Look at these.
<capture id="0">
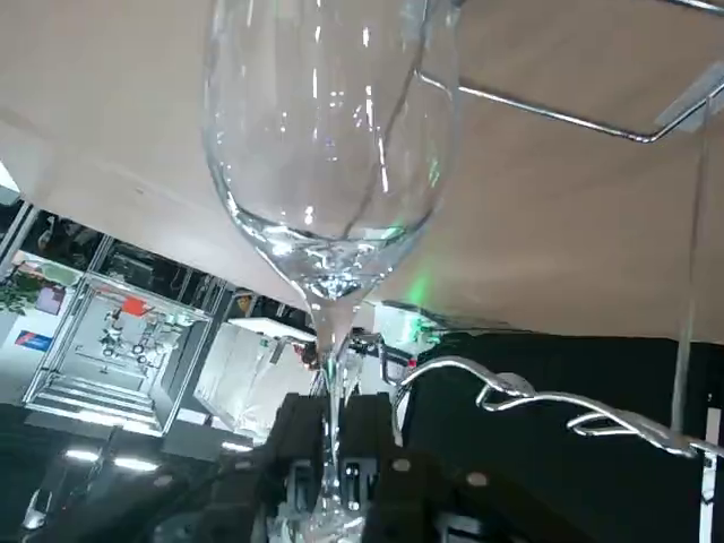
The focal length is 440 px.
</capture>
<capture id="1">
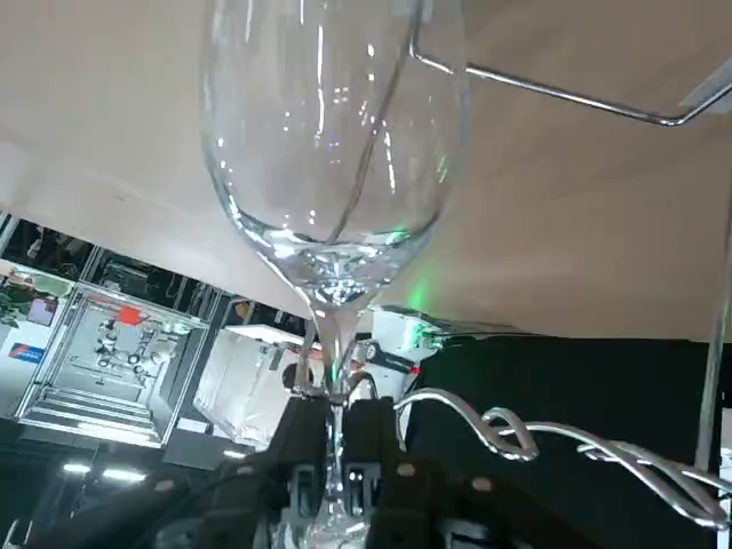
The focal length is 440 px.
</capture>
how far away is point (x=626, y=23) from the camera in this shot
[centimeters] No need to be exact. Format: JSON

{"value_cm": 26}

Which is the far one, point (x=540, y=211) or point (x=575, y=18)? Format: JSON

{"value": "point (x=540, y=211)"}

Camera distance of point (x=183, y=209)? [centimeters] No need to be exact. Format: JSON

{"value_cm": 83}

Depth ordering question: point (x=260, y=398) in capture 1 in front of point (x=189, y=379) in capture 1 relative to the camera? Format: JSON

{"value": true}

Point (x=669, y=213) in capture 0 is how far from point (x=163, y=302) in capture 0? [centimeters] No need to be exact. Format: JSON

{"value_cm": 486}

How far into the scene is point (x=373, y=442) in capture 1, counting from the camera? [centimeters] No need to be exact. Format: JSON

{"value_cm": 12}

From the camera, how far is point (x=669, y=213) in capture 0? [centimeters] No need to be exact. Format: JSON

{"value_cm": 44}

